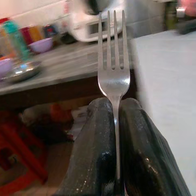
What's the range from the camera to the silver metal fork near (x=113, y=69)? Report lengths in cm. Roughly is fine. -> Around 12 centimeters.
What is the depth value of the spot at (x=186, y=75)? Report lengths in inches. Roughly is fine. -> Around 12 inches.
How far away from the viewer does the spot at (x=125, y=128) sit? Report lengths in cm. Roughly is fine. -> Around 7 centimeters.
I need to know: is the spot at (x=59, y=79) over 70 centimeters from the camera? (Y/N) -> N.
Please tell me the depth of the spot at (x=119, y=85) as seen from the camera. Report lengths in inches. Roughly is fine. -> Around 4 inches.
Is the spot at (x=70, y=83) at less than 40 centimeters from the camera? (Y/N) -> N.
